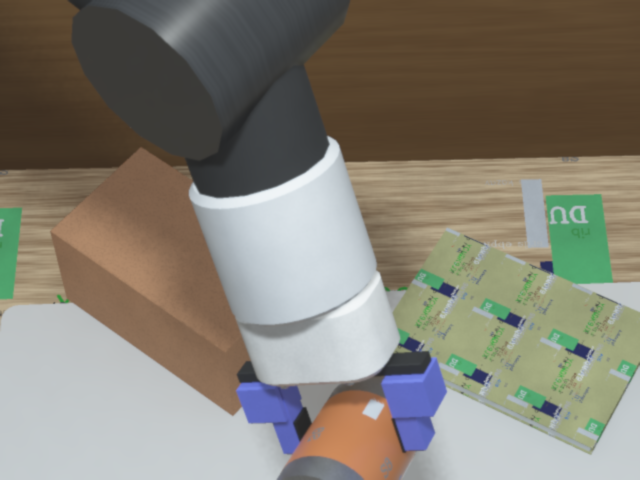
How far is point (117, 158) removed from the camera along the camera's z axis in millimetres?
1666

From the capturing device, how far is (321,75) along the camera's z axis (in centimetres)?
157.2

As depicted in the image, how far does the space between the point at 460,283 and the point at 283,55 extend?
0.578 meters

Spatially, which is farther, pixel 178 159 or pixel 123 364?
pixel 178 159

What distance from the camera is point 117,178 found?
1.260m

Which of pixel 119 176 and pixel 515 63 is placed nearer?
pixel 119 176

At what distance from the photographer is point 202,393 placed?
1.254m

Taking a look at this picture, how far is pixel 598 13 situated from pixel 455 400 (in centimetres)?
42.8

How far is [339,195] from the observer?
775mm

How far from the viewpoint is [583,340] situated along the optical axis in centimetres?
126.5

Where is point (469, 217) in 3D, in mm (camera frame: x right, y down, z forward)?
(114, -17, 1344)

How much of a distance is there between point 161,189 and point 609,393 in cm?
34.7

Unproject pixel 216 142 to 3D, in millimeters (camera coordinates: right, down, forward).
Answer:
(-43, -41, 735)

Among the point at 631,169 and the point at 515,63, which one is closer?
the point at 631,169

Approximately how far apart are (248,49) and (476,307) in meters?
0.593

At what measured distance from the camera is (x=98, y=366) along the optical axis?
1272mm

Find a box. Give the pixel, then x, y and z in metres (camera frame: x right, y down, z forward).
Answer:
(153,276), at (-0.114, 0.025, 1.210)

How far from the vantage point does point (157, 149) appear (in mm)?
1655
